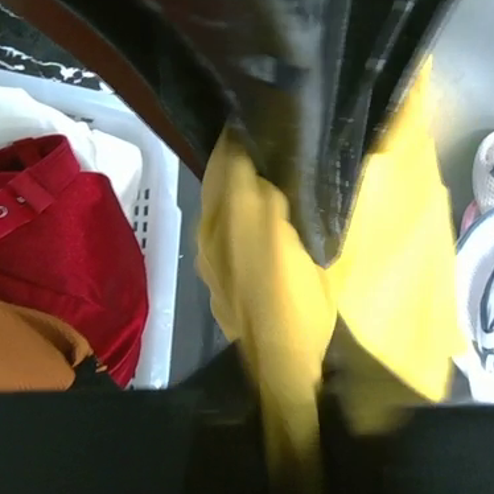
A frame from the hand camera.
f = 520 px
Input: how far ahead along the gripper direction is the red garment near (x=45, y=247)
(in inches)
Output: 3 in ahead.
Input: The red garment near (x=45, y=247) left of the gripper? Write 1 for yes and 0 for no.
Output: 1
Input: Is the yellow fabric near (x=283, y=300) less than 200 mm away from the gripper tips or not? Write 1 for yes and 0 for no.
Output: 1
